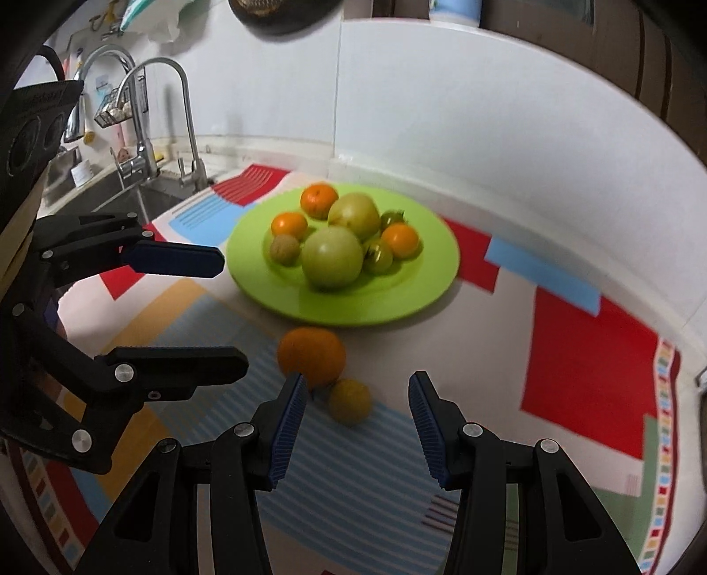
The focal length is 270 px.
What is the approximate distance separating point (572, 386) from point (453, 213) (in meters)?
0.23

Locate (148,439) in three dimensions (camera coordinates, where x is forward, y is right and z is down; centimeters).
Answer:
(12.3, -13.8, 9.0)

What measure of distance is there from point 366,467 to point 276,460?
0.268ft

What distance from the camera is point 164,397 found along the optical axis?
72mm

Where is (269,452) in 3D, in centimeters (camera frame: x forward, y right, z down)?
(7.1, -2.7, 4.5)

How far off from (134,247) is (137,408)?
0.274 feet

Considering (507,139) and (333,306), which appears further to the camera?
(507,139)

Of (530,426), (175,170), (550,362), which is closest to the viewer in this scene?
(530,426)

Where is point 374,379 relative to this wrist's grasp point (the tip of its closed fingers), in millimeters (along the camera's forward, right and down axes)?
(44, 10, 13)

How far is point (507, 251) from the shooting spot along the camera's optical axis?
10.53 inches

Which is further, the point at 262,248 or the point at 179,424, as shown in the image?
the point at 262,248

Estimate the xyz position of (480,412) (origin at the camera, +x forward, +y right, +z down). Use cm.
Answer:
(15.9, 8.2, 7.2)

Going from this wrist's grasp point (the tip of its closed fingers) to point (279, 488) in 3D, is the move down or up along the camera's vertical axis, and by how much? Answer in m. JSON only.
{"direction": "down", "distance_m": 0.065}

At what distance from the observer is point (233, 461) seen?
0.06m

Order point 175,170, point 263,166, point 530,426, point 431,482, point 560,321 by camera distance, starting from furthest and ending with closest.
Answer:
point 175,170 → point 263,166 → point 560,321 → point 530,426 → point 431,482

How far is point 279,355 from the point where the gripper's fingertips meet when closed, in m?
0.05

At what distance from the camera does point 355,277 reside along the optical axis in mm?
208

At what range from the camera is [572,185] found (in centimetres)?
20.4

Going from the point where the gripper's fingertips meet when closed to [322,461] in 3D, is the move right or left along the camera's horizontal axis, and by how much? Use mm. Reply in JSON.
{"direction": "left", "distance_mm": 21}

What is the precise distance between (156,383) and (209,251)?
0.08m

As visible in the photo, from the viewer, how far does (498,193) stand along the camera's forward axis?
0.26m

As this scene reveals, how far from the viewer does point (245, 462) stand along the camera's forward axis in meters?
0.07

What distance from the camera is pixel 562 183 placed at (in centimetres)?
21.0

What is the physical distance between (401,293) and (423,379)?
0.353ft

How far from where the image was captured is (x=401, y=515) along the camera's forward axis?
4.51 inches

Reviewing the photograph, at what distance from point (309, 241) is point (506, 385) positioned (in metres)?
0.18
